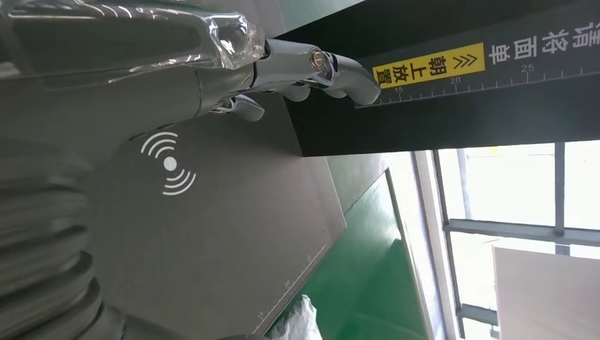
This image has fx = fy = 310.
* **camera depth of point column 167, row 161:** 0.25 m
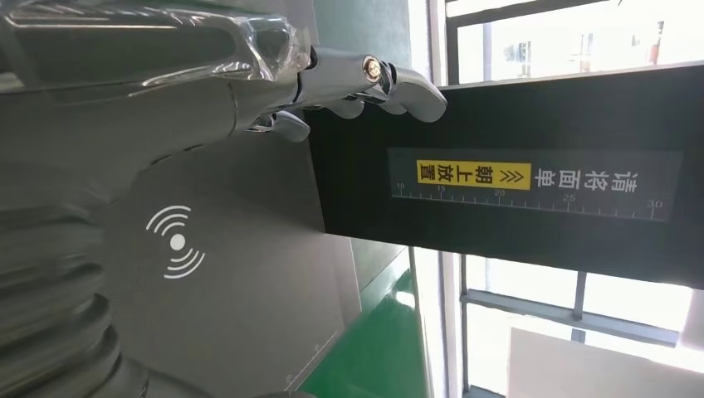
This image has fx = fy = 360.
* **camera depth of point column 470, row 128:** 0.28 m
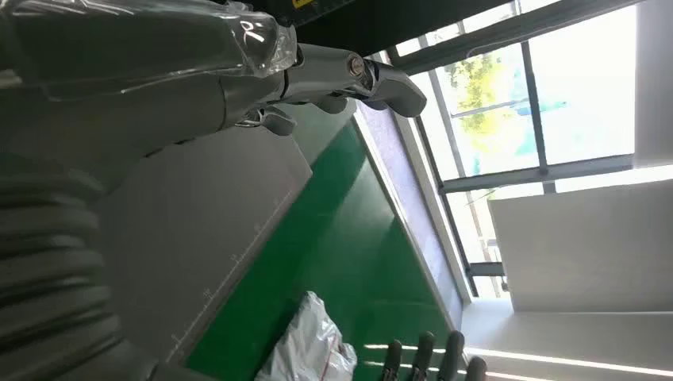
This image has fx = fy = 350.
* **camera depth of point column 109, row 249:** 0.27 m
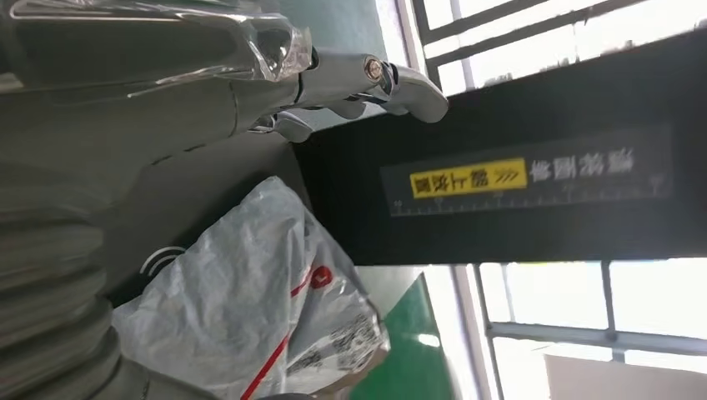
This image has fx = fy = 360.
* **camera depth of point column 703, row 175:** 0.22 m
